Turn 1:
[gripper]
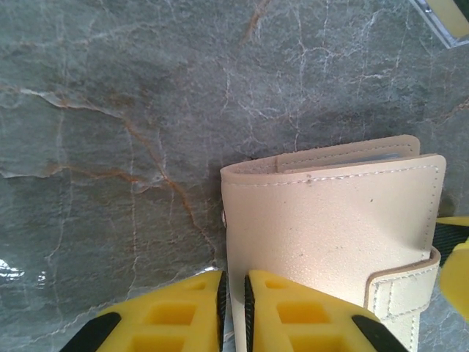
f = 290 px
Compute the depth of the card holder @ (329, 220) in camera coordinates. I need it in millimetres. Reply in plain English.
Around 89 mm.
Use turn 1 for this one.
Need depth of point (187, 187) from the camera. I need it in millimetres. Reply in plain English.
I'd estimate 92 mm.
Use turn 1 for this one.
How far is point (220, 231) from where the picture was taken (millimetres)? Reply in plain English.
Depth: 100 mm.
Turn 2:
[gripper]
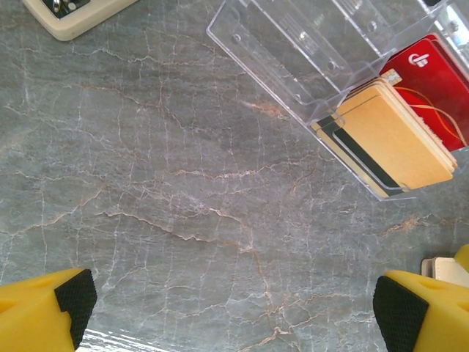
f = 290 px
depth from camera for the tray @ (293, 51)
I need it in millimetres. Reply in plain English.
Roughly 220 mm from the viewpoint.
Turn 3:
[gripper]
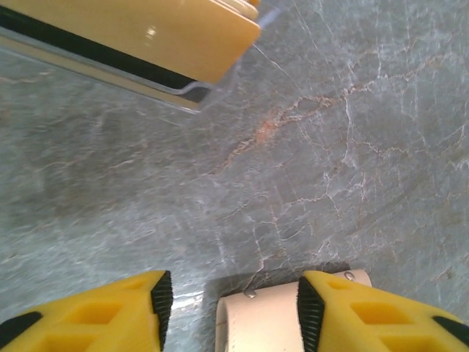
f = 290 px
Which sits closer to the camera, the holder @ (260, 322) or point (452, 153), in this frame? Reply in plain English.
The holder @ (260, 322), it seems.
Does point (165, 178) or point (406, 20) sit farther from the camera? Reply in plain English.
That would be point (406, 20).
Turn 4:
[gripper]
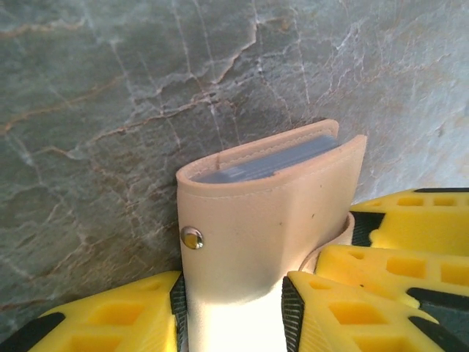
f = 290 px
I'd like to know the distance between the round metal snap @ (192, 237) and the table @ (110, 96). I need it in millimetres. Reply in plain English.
The distance is about 39 mm.
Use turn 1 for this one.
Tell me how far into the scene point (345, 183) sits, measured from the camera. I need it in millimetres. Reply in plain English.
I'd say 87 mm.
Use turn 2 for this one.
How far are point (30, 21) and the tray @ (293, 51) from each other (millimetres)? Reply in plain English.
Close to 172 mm.
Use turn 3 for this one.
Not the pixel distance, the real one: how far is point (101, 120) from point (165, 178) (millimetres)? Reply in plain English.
approx 36 mm
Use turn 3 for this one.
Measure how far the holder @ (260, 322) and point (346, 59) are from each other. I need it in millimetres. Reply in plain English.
Somewhere around 158 mm.
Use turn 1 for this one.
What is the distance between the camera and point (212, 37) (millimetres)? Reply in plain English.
I'd say 83 mm.
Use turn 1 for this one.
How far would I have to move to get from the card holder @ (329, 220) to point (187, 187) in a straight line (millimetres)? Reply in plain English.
Roughly 46 mm in a straight line.
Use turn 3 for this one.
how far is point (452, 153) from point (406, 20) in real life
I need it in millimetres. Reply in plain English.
117 mm or so.
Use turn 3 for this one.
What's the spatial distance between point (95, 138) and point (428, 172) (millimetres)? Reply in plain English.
roughly 238 mm
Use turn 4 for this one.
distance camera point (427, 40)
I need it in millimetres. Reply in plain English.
About 141 mm.
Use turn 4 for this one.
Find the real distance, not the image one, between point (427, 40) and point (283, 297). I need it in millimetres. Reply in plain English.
approx 142 mm
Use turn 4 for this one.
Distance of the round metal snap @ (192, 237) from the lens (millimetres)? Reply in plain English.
75 mm.
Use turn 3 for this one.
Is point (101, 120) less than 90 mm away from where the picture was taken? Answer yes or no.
no
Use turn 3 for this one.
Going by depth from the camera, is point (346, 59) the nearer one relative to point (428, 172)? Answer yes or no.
yes
